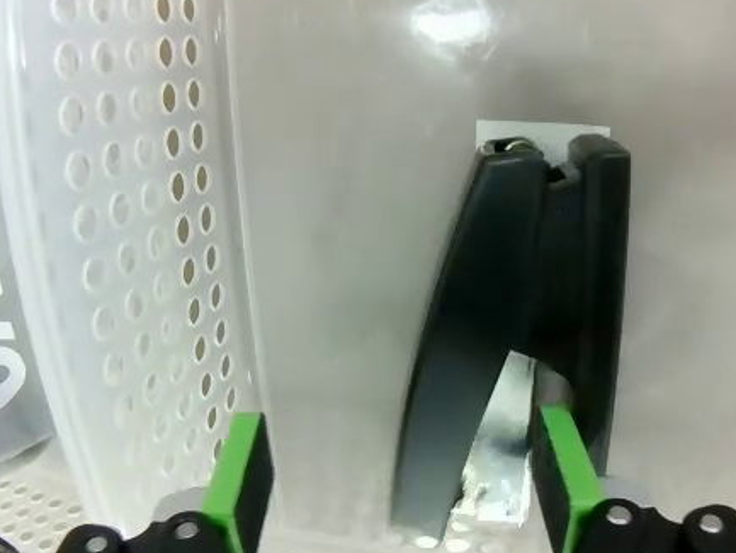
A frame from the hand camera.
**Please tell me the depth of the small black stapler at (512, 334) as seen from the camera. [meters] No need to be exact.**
Around 0.14 meters.

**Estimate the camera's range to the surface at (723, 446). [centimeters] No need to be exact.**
17 centimeters or so.

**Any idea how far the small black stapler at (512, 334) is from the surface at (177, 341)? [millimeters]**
Approximately 89 millimeters.

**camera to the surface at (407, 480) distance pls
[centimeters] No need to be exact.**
Roughly 16 centimeters from the viewpoint.

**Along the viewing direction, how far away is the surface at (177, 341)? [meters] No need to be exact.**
The surface at (177, 341) sits about 0.16 meters away.

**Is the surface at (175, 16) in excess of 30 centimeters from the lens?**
No

